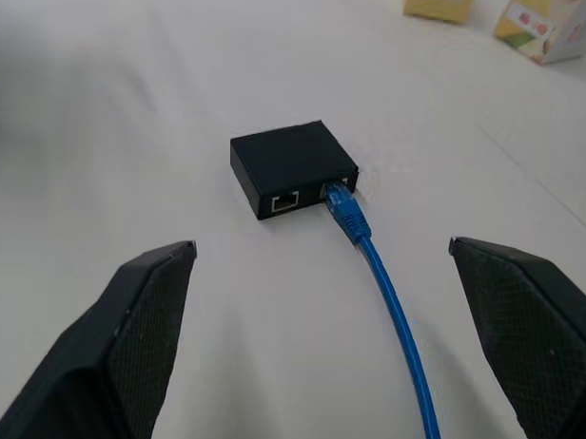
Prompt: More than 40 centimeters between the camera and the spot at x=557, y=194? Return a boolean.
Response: False

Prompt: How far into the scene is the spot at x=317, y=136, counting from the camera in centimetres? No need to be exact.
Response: Approximately 21 centimeters.

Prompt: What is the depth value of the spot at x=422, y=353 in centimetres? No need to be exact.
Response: Approximately 15 centimeters.

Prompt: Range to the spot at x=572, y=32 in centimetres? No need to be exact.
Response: Approximately 32 centimeters.

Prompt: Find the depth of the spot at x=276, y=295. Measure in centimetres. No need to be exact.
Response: Approximately 16 centimeters.

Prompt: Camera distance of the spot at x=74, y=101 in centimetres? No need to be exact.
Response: Approximately 23 centimeters.

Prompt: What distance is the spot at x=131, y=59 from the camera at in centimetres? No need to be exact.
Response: Approximately 27 centimeters.

